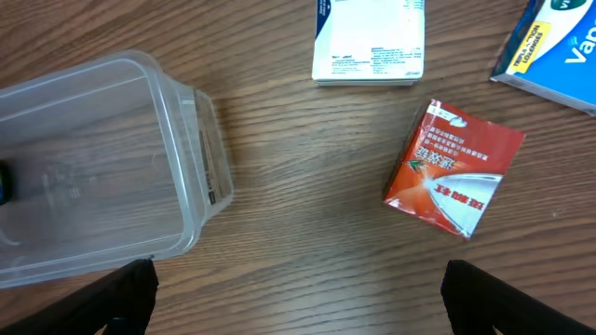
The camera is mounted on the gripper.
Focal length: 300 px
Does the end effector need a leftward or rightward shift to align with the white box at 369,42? right
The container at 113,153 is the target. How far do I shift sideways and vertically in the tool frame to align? left 0.188 m; down 0.044 m
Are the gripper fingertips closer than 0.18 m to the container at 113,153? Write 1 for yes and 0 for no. 0
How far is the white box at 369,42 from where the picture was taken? 0.217 m
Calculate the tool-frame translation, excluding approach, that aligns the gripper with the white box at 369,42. right 0.052 m; up 0.062 m
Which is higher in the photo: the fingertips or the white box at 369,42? the white box at 369,42
